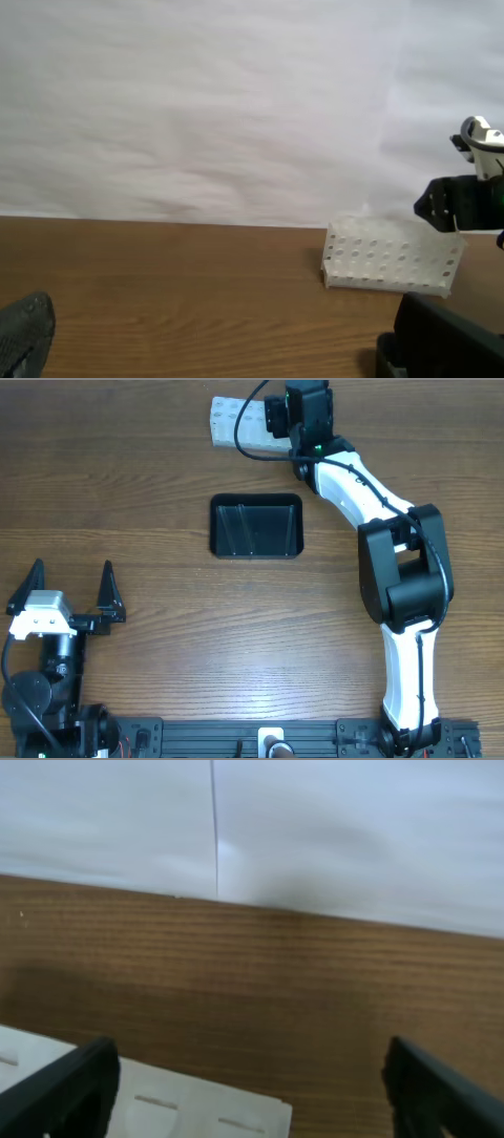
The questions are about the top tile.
Is the breadth of the rack near [389, 257] smaller than 4 centimeters? Write 1 for yes and 0 for no.

0

wondering how long the rack near [389, 257] is
Answer in centimetres. Tell me briefly.

I'd guess 19.2 centimeters.

